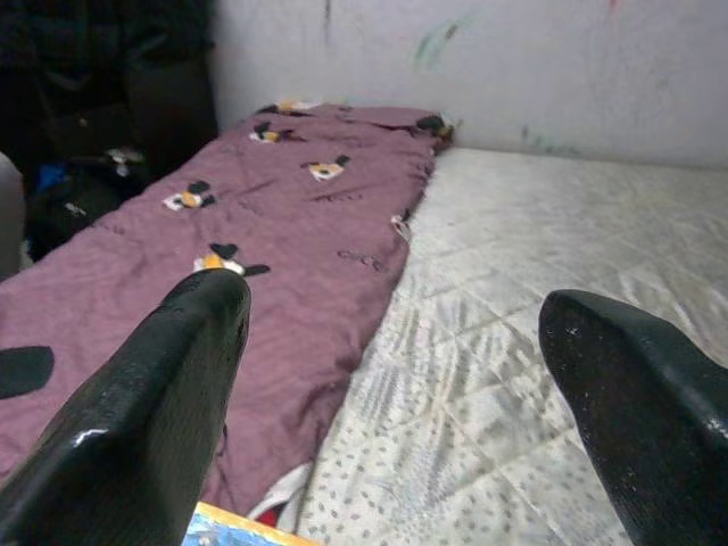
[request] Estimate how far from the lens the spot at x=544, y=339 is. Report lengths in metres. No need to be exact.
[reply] I'd estimate 0.10 metres.
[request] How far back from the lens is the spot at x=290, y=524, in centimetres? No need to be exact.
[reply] It's about 41 centimetres away.
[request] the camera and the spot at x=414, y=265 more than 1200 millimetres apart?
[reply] Nope.
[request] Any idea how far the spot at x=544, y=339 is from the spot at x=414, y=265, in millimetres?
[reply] The distance is about 681 millimetres.
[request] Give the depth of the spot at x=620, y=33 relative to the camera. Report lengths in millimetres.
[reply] I'd estimate 1079 millimetres.
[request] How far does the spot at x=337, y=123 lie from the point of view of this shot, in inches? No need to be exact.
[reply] 49 inches from the camera.
